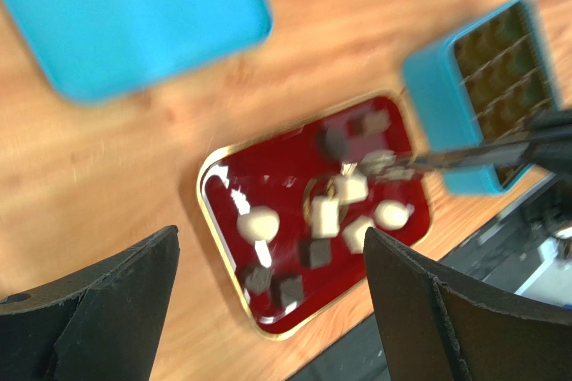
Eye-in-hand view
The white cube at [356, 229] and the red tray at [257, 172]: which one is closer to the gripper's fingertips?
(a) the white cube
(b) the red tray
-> (b)
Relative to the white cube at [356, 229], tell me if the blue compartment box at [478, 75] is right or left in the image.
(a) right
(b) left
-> (a)
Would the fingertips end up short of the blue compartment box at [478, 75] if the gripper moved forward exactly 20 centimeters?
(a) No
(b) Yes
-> (b)
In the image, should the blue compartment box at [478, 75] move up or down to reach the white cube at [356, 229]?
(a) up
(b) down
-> (b)
